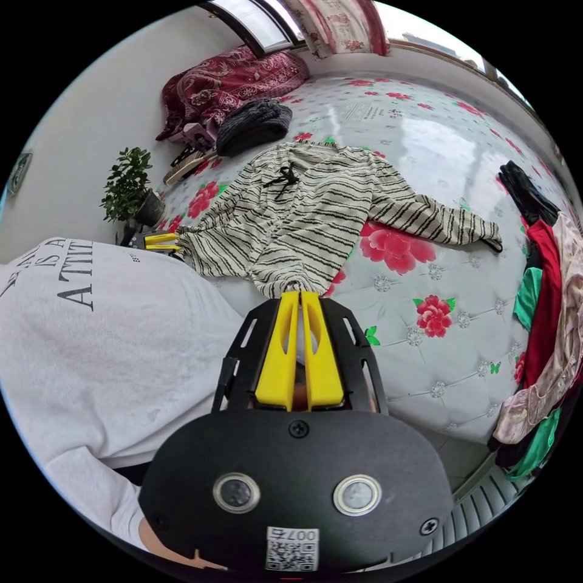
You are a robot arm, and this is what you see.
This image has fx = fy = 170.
distance camera the point at column 291, row 260
A. 14.0 centimetres B. 42.7 centimetres C. 24.5 centimetres D. 74.5 centimetres
B.
Camera distance of the point at column 428, row 231?
A. 104.0 centimetres B. 17.3 centimetres C. 57.1 centimetres D. 31.4 centimetres
D.
In this image, is the point at column 249, row 283 over 20 centimetres away from the camera?
A. No B. Yes
B.
Find how much deeper the point at column 197, row 209 is than the point at column 416, row 270 in this image.
A. 10.2 centimetres B. 39.3 centimetres C. 20.0 centimetres D. 77.0 centimetres
B.
Estimate how far from the lens the point at column 330, row 207 is.
A. 19.7 centimetres B. 40.8 centimetres
B.
Tell me the distance between the camera and the point at column 371, row 179.
A. 38.0 centimetres B. 18.9 centimetres
A.
